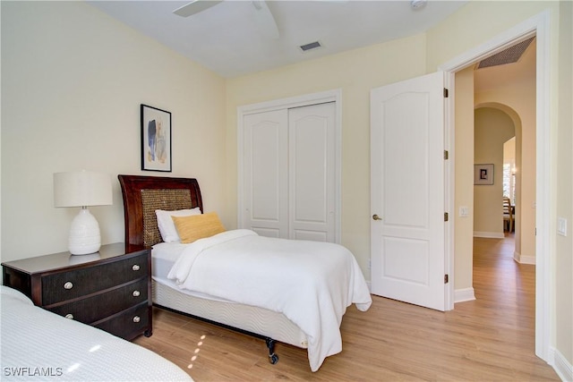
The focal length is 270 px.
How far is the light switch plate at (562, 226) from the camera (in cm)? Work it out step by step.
Edges: (562, 217), (562, 235)
Real size ~ 12.2 cm
Apparent size = 235 - 217 = 18 px
Distance from the camera = focal length * real size / apparent size = 270 * 12.2 / 18 = 183.0 cm
